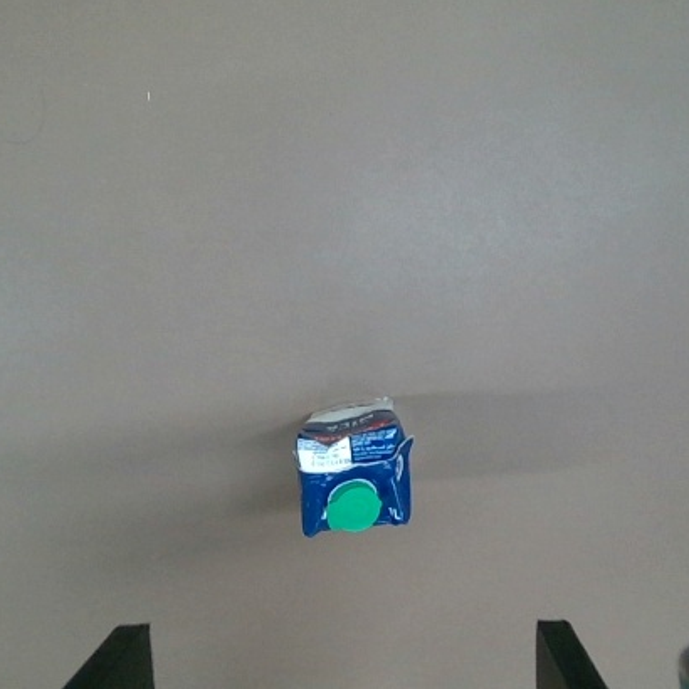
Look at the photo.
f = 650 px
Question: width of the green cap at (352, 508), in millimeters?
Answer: The green cap at (352, 508): about 35mm.

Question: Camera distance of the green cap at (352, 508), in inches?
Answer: Around 16.0in.

